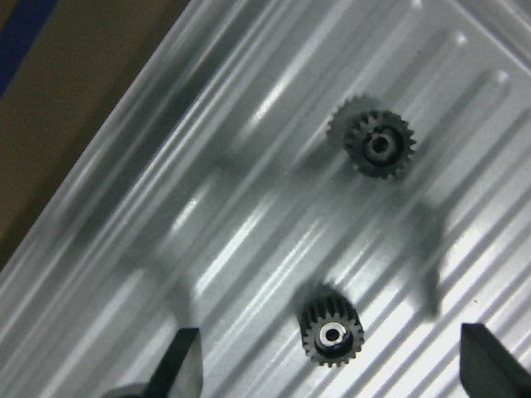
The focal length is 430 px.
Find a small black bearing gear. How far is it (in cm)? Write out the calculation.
Position in the image: (332, 331)
Edges: (303, 341), (359, 322)
Size in pixels = √((359 − 303)² + (341 − 322)²) = 59 px
Actual size ≈ 2.0 cm
Depth = focal length × actual size ÷ size in pixels = 430 × 2.0 ÷ 59 = 14.6 cm
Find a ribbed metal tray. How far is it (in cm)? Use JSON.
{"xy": [209, 204], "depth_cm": 14.3}
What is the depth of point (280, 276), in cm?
14.9
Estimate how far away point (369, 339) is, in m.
0.155
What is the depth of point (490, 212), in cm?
14.7
